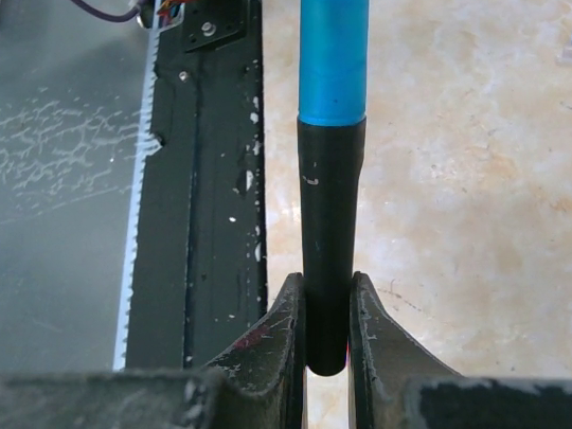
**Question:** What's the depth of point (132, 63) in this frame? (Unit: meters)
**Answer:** Roughly 0.510 m

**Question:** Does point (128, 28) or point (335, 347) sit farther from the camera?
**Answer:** Point (128, 28)

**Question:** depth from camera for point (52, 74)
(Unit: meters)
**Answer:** Roughly 0.570 m

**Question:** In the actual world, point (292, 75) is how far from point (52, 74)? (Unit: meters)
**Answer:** Roughly 0.322 m

